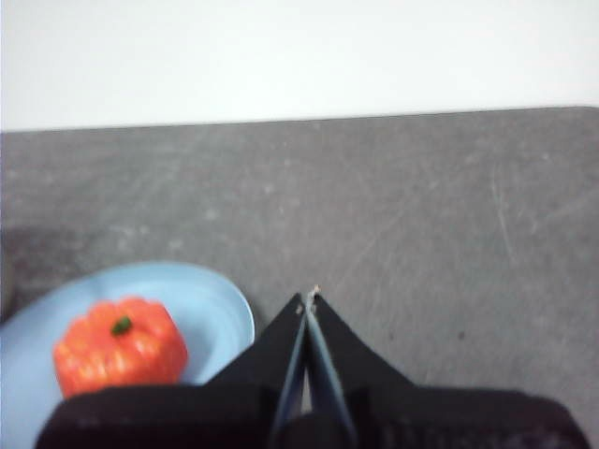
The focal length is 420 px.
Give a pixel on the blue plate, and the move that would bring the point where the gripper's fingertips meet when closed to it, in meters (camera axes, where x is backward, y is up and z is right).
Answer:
[220, 304], offset (-0.223, -0.043, -0.073)

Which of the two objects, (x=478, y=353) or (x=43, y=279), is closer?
(x=478, y=353)

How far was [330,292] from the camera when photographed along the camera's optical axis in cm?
37.4

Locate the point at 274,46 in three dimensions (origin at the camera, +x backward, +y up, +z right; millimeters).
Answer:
(-715, 300, -55)

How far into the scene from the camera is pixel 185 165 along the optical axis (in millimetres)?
628

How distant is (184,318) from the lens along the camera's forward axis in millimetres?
354

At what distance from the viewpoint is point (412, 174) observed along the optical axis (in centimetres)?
55.5

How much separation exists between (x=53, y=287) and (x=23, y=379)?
0.114 metres

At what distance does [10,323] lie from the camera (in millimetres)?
329

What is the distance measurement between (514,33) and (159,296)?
67.5 cm

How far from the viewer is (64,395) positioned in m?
0.263

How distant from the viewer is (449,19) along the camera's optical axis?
2.231 feet

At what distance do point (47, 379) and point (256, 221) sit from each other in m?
0.246

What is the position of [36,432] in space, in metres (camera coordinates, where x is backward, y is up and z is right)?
(-0.273, -0.136, -0.175)

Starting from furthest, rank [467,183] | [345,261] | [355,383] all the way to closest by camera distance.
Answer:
1. [467,183]
2. [345,261]
3. [355,383]

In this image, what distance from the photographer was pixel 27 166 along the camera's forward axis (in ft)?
2.154

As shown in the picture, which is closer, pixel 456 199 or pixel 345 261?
pixel 345 261

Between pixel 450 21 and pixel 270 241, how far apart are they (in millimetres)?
498
